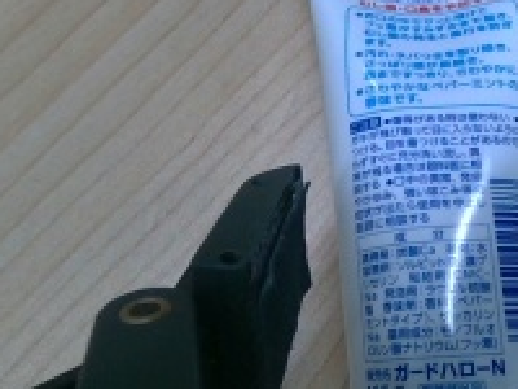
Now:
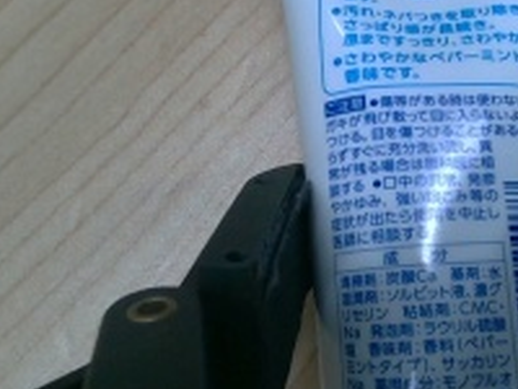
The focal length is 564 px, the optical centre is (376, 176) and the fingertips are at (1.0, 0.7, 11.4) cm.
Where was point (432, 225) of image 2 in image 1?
[432, 212]
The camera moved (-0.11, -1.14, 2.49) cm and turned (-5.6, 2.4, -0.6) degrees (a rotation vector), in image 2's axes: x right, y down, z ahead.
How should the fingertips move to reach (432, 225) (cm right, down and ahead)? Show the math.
In image 1: (432, 212)
Lens distortion: small
Without the rotation = (432, 212) rotated by (5.6, -2.4, 0.6) degrees = (408, 157)
Parallax in y = 157 - 225 = -68 px
Pixels from centre = 157 - 176 = -19 px
Depth = (focal length * move down - pixels from centre * move ahead) / parallax = (564 * (-1.14) - (-19) * 2.49) / (-68) = (-642.96 - (-47.31)) / (-68) = -595.65 / (-68) = 8.8 cm
Right of the camera = (x - centre x) * depth / focal length = (432 - 376) * 8.8 / 564 = 0.9 cm
Down from the camera = (y - centre y) * depth / focal length = (225 - 176) * 8.8 / 564 = 0.8 cm
Offset = (right, down, depth) - fingertips = (0.9, 0.8, 8.8) - (1.0, 0.7, 11.4) = (-0.1, 0.1, -2.6) cm
Would the fingertips close on that exact spot? yes
